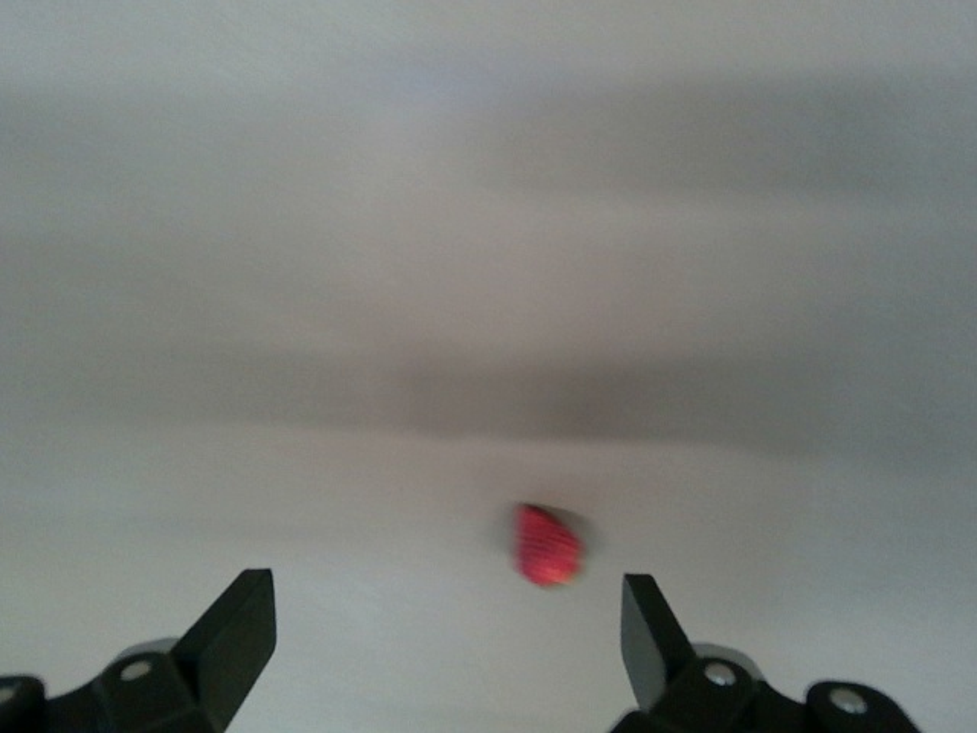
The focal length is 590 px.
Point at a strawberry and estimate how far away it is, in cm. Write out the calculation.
Position in the image: (547, 548)
Endpoints: (549, 513), (549, 585)
Span in pixels = 585 - 513 = 72 px
True span ≈ 3.2 cm
Distance from the camera = focal length · true span / span in pixels = 590 · 3.2 / 72 = 26.2 cm
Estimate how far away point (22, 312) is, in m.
0.26
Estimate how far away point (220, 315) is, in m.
0.25
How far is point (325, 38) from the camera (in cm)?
20.0
